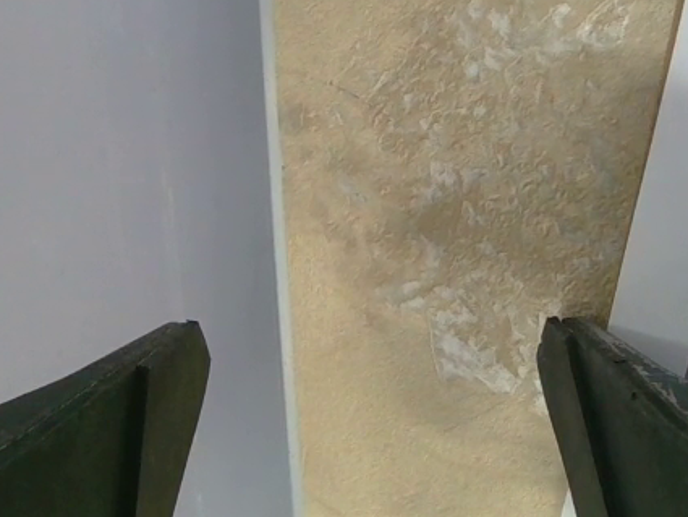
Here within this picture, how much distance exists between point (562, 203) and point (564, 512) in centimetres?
7.5

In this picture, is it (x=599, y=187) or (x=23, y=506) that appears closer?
(x=23, y=506)

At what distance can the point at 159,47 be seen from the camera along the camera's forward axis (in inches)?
8.05

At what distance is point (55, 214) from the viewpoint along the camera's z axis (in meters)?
0.198

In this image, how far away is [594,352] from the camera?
0.121m

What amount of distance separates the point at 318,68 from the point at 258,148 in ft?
0.108

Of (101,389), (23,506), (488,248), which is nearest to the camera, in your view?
(23,506)

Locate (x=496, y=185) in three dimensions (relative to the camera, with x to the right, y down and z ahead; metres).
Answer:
(0.034, -0.016, 0.150)

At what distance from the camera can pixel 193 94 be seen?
0.679ft

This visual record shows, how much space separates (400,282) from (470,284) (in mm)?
20

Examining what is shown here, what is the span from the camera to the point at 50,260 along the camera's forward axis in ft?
0.661

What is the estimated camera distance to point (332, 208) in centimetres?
18.3

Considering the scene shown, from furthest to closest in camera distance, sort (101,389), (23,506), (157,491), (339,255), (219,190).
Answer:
(219,190) → (339,255) → (157,491) → (101,389) → (23,506)

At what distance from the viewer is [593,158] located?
134 millimetres

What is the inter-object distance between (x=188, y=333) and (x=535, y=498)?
3.60 inches

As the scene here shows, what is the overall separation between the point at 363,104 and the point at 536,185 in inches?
1.90

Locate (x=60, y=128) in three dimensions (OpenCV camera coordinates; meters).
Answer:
(-0.075, -0.035, 0.191)

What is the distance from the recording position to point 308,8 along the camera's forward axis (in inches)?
6.70

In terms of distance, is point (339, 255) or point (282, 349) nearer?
point (339, 255)

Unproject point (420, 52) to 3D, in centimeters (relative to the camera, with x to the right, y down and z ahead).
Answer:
(1.7, -4.6, 15.3)

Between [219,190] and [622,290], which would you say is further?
[219,190]

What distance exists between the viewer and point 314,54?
0.173 m

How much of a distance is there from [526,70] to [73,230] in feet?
0.440
